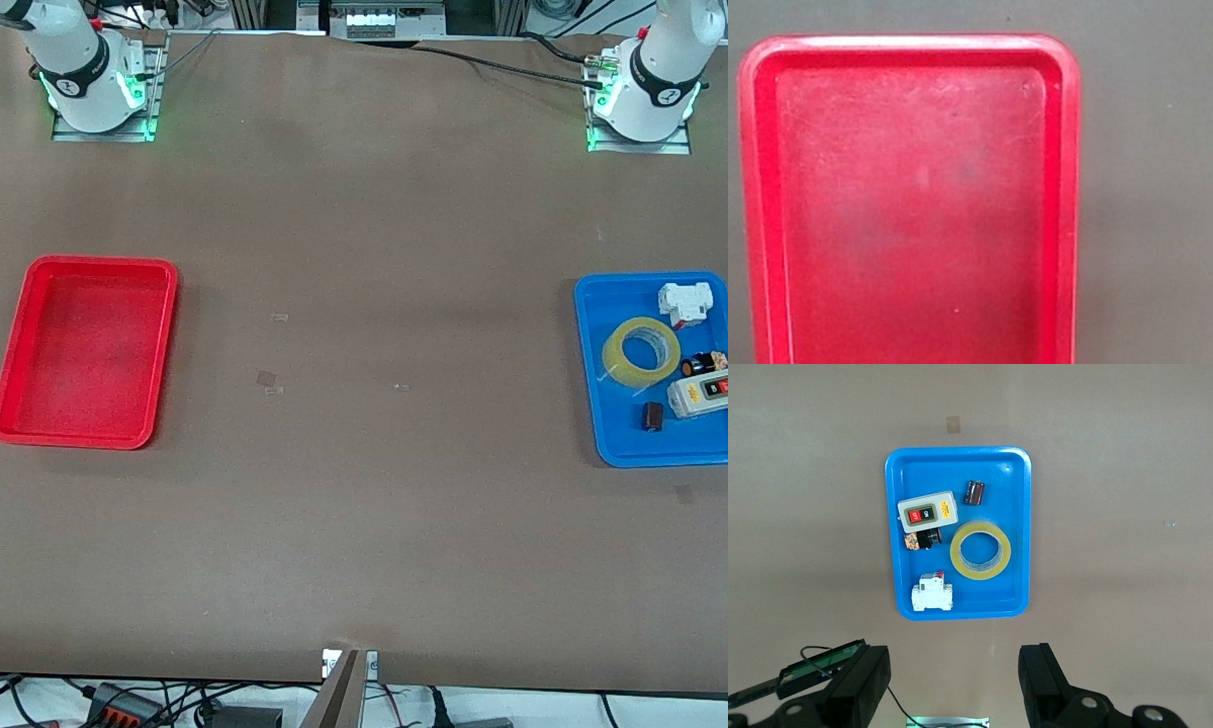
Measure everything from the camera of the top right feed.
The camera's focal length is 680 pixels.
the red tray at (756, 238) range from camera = 545 millimeters
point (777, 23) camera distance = 546 millimeters
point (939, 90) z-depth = 554 millimeters
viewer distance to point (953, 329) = 582 millimeters
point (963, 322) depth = 581 millimeters
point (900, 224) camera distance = 569 millimeters
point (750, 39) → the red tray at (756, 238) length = 160 millimeters
